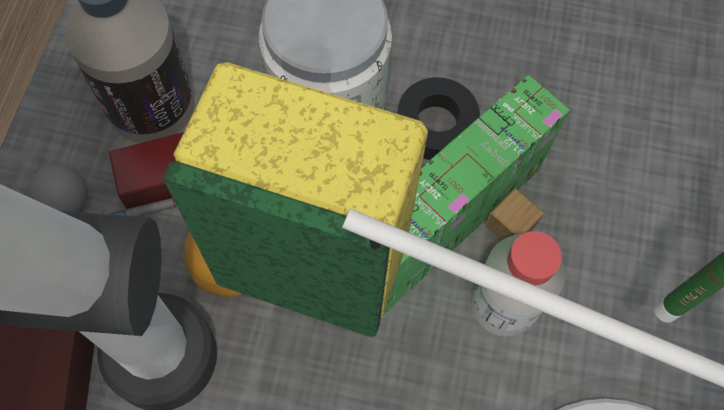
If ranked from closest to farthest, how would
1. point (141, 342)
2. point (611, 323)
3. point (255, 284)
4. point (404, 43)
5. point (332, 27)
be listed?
point (611, 323), point (255, 284), point (141, 342), point (332, 27), point (404, 43)

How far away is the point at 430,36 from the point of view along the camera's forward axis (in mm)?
663

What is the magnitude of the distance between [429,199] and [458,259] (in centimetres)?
30.6

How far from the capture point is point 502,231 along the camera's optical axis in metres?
0.582

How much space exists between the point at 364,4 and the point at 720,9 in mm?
339

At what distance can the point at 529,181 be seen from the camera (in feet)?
2.018

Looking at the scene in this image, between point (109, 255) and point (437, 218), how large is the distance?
211 mm

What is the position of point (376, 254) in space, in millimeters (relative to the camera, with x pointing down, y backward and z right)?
(13, -213, 4)

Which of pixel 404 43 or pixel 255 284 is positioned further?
pixel 404 43

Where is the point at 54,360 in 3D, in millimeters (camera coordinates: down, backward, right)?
(97, -513, -193)

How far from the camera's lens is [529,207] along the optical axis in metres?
0.577

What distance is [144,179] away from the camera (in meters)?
0.579

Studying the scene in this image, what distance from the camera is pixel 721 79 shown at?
2.142 feet

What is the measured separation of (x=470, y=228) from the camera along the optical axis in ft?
1.902

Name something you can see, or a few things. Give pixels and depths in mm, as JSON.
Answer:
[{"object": "sponge", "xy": [295, 193], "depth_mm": 213}, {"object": "box", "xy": [480, 172], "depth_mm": 511}]

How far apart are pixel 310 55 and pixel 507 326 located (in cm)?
22.0

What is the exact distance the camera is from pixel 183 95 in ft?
1.965

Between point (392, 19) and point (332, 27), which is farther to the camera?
point (392, 19)
